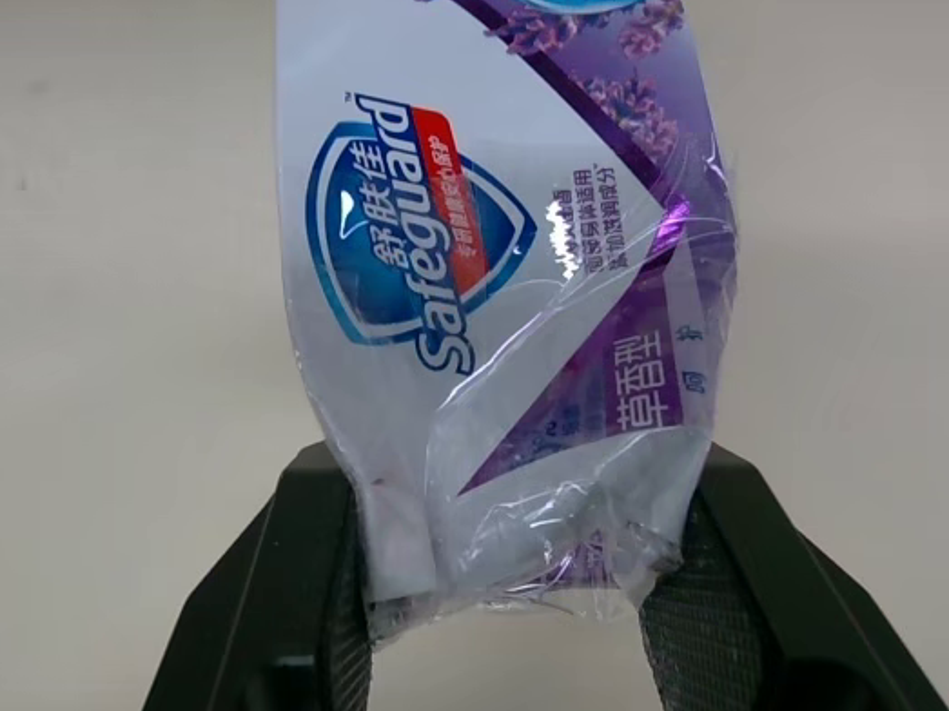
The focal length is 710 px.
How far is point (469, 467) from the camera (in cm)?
7.7
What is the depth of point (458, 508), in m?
0.075
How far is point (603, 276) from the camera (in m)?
0.084
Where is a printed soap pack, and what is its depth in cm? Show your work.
Position in the image: (507, 216)
Endpoints: (287, 295), (732, 295)
Span in pixels = 732 − 287 = 445 px
Real span ≈ 5.4 cm
Distance = focal length × real span ÷ span in pixels = 710 × 5.4 ÷ 445 = 8.6 cm
